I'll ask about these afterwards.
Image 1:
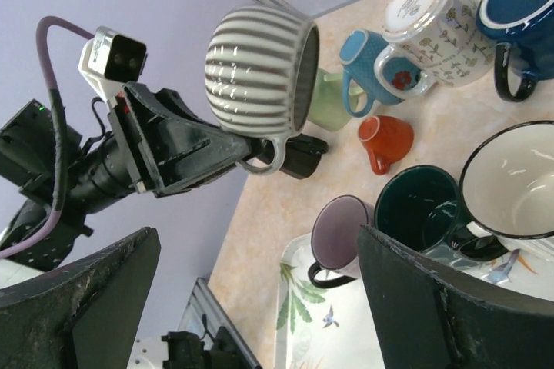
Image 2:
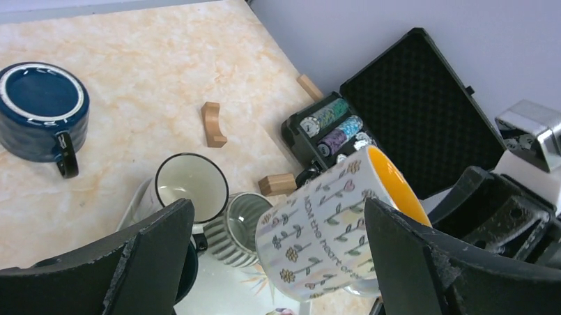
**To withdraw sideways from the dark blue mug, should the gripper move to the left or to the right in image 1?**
left

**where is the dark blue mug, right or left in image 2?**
left

